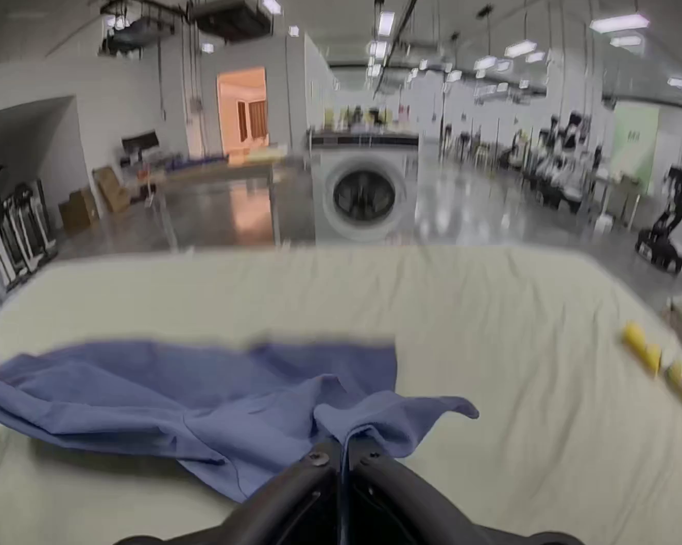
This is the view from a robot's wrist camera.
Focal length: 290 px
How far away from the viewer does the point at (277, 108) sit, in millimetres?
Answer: 5669
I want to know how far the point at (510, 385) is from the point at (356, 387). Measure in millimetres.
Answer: 210
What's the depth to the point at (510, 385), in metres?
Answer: 0.328
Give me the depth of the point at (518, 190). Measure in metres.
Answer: 4.621
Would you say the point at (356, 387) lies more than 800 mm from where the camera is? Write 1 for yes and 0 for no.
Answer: 0
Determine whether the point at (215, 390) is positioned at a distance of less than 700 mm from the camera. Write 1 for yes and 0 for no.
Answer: 1
